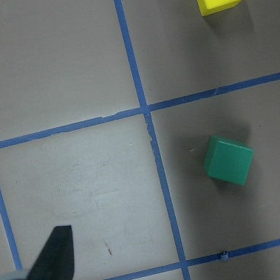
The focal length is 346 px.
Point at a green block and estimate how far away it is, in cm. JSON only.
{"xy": [230, 160], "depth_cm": 44.6}
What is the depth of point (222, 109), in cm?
49.2
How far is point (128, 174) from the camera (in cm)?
50.5
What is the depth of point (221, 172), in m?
0.448
